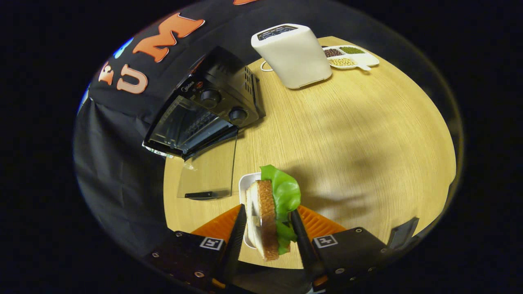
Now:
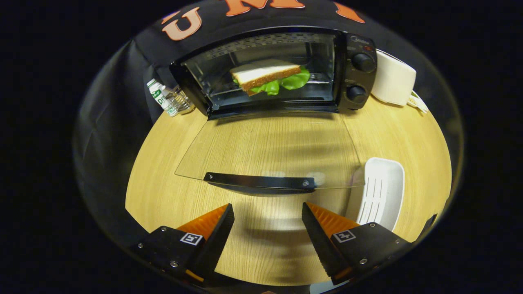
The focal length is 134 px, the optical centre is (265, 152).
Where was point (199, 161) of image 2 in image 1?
[189, 186]
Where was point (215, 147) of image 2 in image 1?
[195, 174]
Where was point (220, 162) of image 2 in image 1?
[197, 185]
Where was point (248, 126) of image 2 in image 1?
[205, 158]
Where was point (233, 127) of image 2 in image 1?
[199, 160]
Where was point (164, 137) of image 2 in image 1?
[173, 172]
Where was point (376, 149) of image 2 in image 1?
[278, 152]
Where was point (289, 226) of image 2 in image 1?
hidden
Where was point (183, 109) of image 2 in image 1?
hidden
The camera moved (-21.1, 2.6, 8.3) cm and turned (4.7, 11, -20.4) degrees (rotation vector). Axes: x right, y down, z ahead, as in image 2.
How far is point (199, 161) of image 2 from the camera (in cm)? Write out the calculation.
In image 1: (189, 186)
Lens distortion: too large to triangulate
Estimated depth ≈ 23.2 cm
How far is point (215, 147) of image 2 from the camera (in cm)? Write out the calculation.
In image 1: (195, 174)
Lens distortion: too large to triangulate
Estimated depth ≈ 23.8 cm
